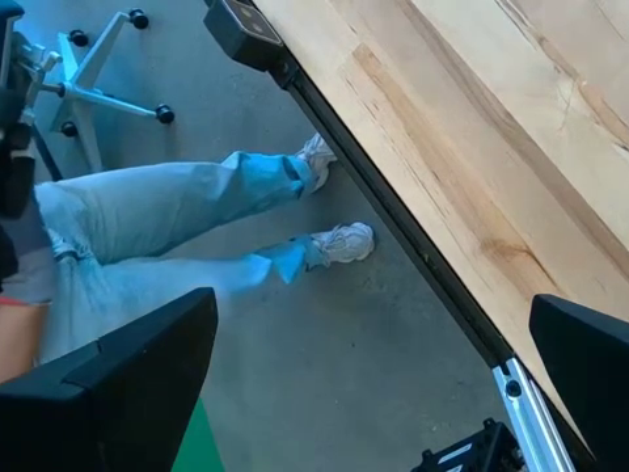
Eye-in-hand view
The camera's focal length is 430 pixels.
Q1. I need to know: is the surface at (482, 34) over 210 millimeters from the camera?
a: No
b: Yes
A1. b: Yes

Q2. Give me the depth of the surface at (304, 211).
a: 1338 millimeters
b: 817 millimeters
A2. a: 1338 millimeters

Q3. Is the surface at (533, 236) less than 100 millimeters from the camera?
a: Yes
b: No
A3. b: No

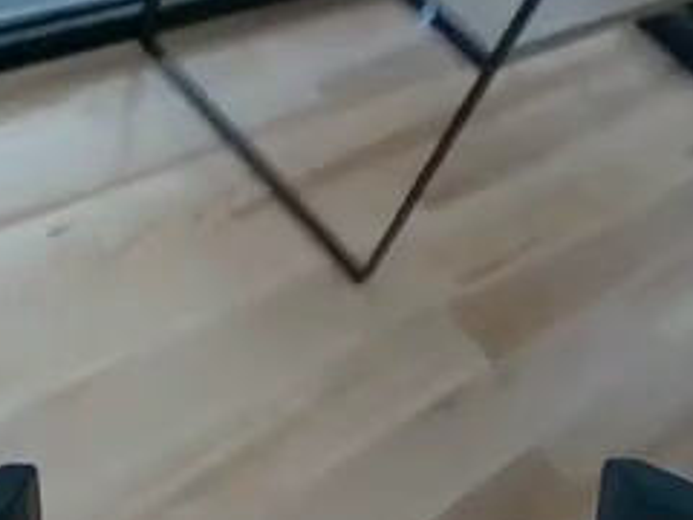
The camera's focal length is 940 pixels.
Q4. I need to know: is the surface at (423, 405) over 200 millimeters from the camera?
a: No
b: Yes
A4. b: Yes

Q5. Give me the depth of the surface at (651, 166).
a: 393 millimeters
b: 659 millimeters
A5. b: 659 millimeters

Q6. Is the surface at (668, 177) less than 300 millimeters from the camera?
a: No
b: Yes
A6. a: No

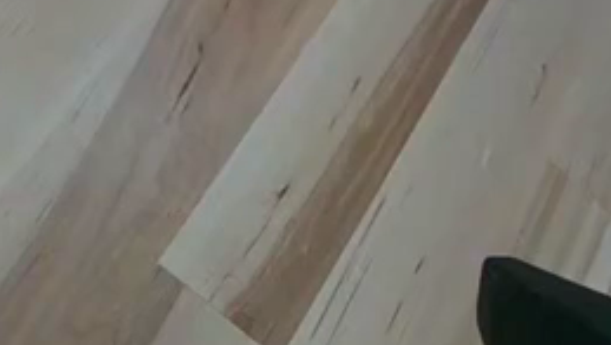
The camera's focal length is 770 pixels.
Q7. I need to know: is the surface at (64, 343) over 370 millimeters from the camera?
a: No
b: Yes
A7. a: No

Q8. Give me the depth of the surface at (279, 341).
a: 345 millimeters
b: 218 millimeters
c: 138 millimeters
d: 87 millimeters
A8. b: 218 millimeters

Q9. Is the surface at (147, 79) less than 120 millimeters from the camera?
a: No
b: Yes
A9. a: No

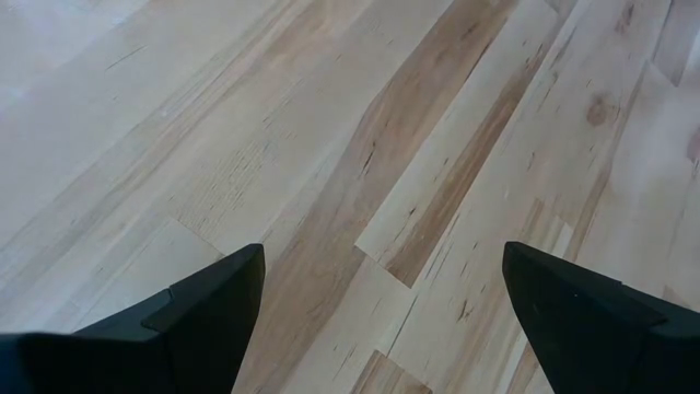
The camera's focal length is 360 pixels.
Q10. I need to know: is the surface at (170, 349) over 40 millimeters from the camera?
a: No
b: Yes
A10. b: Yes

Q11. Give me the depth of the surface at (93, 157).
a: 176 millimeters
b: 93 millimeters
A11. a: 176 millimeters

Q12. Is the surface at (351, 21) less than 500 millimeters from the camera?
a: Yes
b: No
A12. a: Yes

